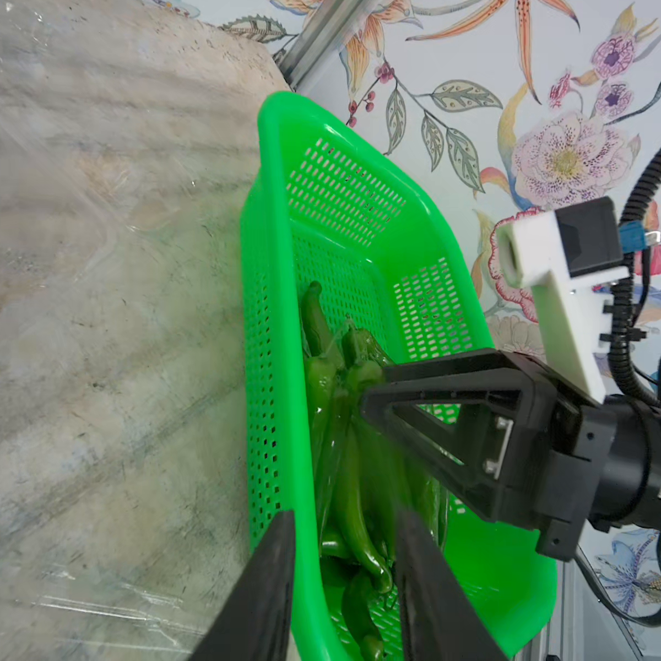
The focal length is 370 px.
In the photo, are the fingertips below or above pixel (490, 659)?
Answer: Above
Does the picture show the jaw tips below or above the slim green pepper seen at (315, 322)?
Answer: Below
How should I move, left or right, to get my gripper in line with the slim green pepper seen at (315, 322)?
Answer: Left
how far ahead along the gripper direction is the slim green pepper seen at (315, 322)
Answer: 20.3 centimetres
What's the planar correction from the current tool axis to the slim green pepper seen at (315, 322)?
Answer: Left: 2.7 centimetres; down: 4.6 centimetres
